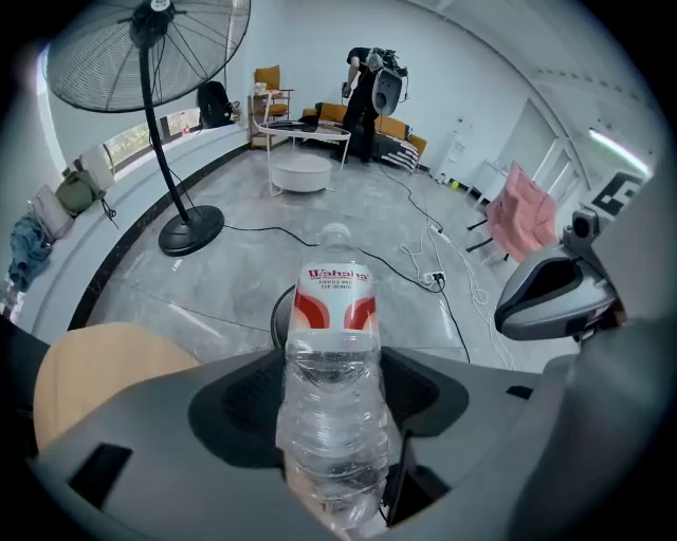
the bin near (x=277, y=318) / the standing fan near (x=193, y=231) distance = 78.4 centimeters.
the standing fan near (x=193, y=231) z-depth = 66.7 centimeters.
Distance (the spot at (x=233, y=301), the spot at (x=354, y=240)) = 68.5 centimeters.
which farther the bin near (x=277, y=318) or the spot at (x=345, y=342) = The bin near (x=277, y=318).
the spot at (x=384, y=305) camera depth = 69.0 centimeters.
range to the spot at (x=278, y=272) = 68.4 centimeters.
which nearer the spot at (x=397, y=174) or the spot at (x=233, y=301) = The spot at (x=233, y=301).
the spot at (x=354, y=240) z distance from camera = 90.4 centimeters.
